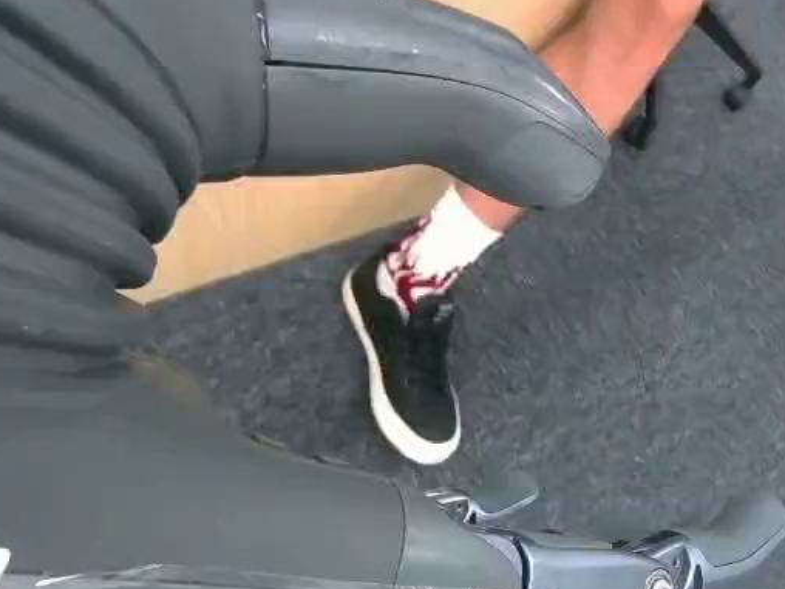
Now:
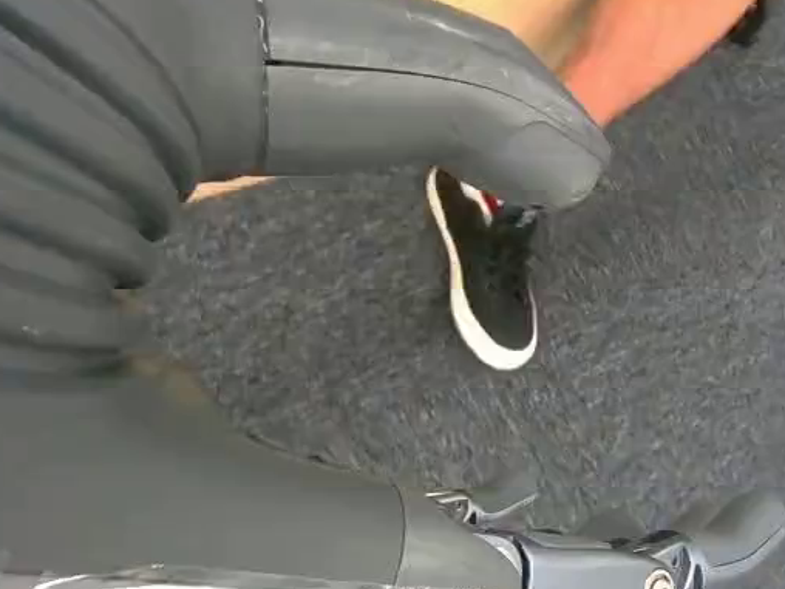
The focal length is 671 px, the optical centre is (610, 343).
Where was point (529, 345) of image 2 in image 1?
[453, 437]
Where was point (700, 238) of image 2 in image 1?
[615, 324]
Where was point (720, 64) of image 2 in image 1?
[619, 165]
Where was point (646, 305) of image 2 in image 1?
[568, 392]
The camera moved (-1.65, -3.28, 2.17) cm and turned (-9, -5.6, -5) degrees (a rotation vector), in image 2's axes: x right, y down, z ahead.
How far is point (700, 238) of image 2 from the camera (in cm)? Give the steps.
Match in image 1: (615, 324)
Lens distortion: small
With the camera's turn undone = (615, 324) rotated by (9, 5.6, 5) degrees = (688, 220)
Parallax in y = 220 - 238 = -18 px
Pixels from centre = 220 - 343 = -123 px
Depth = (focal length * move down - pixels from centre * move ahead) / parallax = (671 * (-3.28) - (-123) * 2.17) / (-18) = (-2200.88 - (-266.91)) / (-18) = -1933.97 / (-18) = 107.4 cm
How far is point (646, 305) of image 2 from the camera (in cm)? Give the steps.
Match in image 1: (568, 392)
Lens distortion: small
With the camera's turn undone = (568, 392) rotated by (9, 5.6, 5) degrees = (634, 285)
Parallax in y = 285 - 305 = -20 px
Pixels from centre = 285 - 343 = -58 px
Depth = (focal length * move down - pixels from centre * move ahead) / parallax = (671 * (-3.28) - (-58) * 2.17) / (-20) = (-2200.88 - (-125.86)) / (-20) = -2075.02 / (-20) = 103.8 cm
